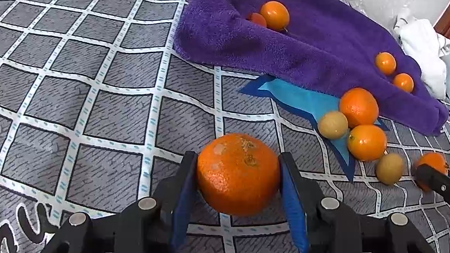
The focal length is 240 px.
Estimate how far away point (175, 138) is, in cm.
12.9
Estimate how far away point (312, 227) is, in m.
0.068
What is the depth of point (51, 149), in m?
0.095
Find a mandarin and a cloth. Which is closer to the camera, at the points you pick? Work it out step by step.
Mandarin: pixel (239, 174), depth ≈ 9.6 cm
Cloth: pixel (47, 69), depth ≈ 12.2 cm
Comparison: 9.6 < 12.2
Closer to the camera: mandarin
